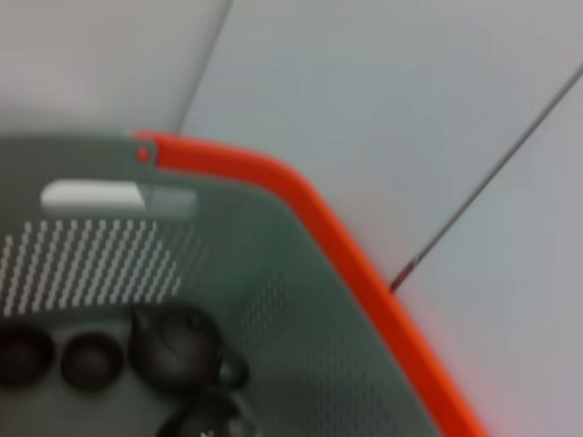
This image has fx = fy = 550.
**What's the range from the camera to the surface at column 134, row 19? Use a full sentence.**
From the viewpoint of this photo, the surface at column 134, row 19 is 59.6 centimeters away.

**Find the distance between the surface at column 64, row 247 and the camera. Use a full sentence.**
By my estimate, the surface at column 64, row 247 is 39.2 centimeters from the camera.

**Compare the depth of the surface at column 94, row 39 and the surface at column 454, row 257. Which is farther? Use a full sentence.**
From the camera's viewpoint, the farther of the surface at column 94, row 39 and the surface at column 454, row 257 is the surface at column 94, row 39.

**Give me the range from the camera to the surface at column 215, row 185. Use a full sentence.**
The surface at column 215, row 185 appears at a camera distance of 41.0 centimeters.

